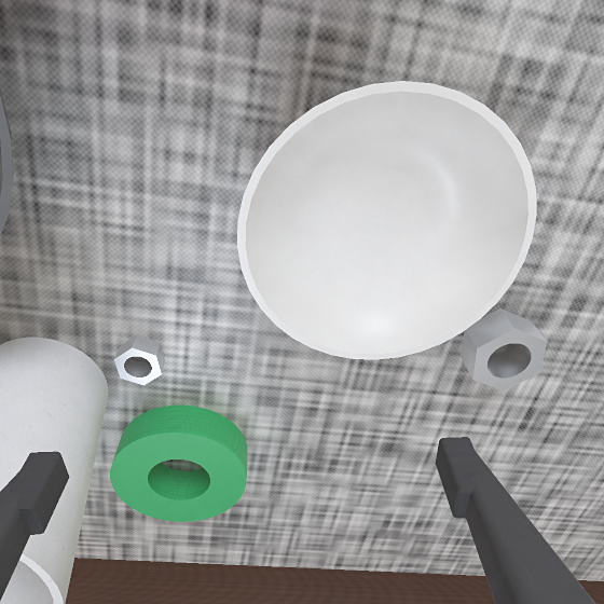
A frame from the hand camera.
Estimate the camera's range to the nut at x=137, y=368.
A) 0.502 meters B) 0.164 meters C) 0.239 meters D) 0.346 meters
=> C)
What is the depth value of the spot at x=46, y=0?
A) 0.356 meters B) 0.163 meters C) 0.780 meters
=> B)
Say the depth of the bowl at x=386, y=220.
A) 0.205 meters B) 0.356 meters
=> A)
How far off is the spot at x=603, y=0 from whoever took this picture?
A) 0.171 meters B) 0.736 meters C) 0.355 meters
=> A)
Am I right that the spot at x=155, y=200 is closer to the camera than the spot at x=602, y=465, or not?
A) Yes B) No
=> A)
